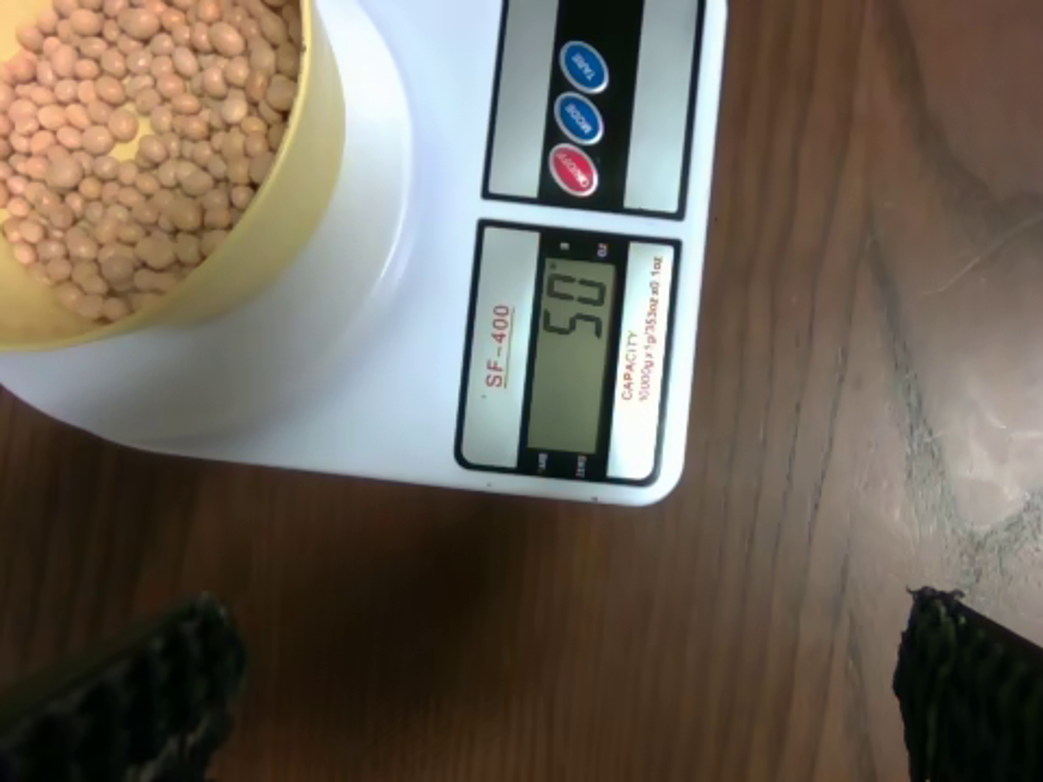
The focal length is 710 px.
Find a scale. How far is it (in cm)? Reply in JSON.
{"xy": [457, 357], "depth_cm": 19.4}
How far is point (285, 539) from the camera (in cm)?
21.7
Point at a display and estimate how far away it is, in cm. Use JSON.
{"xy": [579, 281], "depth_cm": 19.6}
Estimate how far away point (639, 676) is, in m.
0.20
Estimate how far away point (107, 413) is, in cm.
19.2
